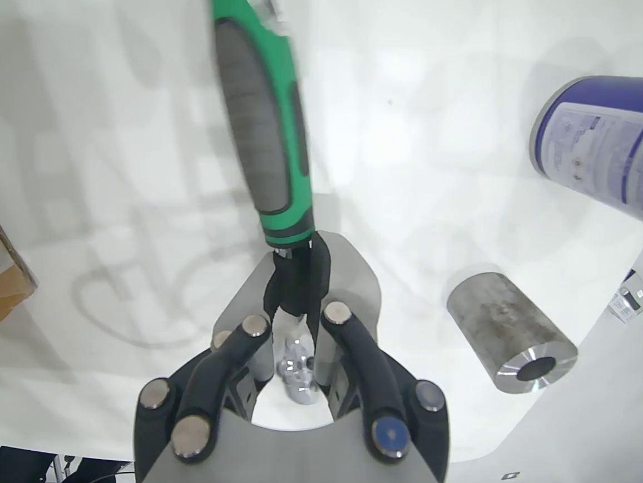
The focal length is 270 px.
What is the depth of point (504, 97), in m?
0.105
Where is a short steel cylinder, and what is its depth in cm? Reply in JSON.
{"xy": [506, 326], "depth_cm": 11.9}
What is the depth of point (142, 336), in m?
0.192
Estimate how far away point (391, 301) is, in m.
0.163
